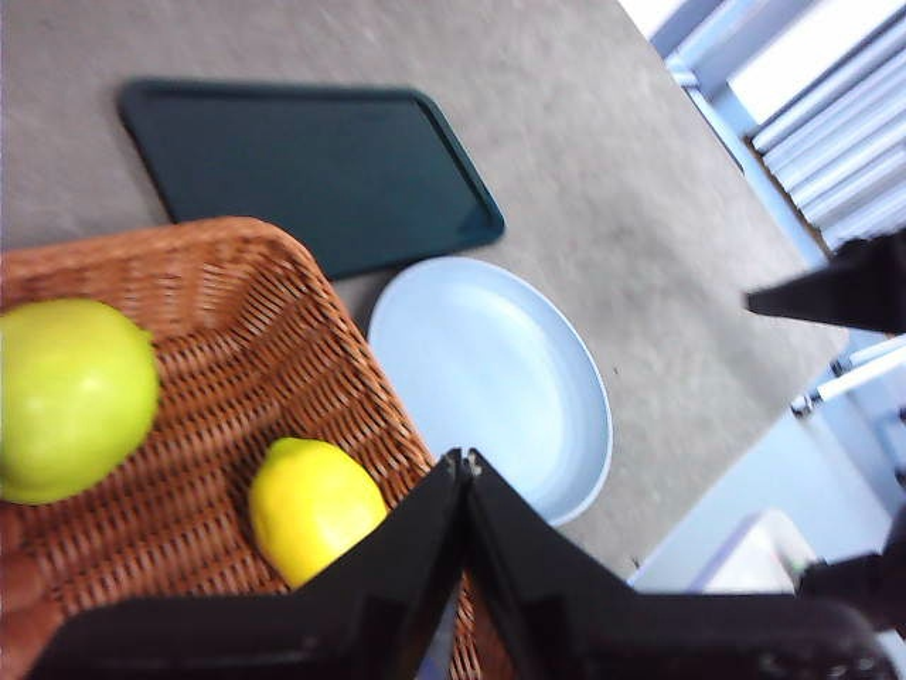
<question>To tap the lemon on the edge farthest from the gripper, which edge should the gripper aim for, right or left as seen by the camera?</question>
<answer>left</answer>
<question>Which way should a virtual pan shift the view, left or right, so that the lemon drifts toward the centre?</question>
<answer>left</answer>
